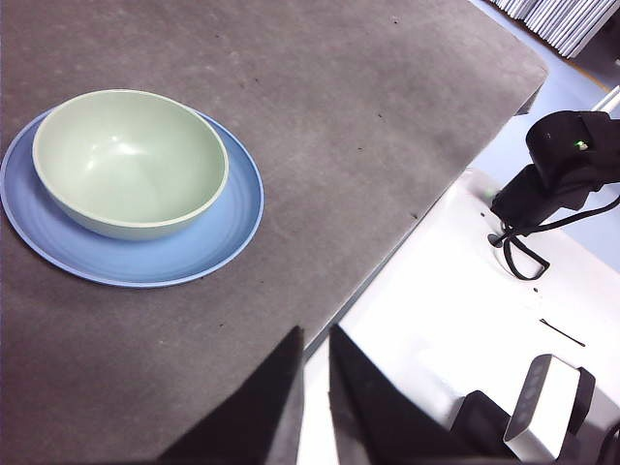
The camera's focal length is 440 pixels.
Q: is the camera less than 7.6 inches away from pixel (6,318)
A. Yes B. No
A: B
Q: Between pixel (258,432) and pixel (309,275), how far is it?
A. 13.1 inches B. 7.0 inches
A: A
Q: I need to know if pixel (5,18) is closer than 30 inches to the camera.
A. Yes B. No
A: A
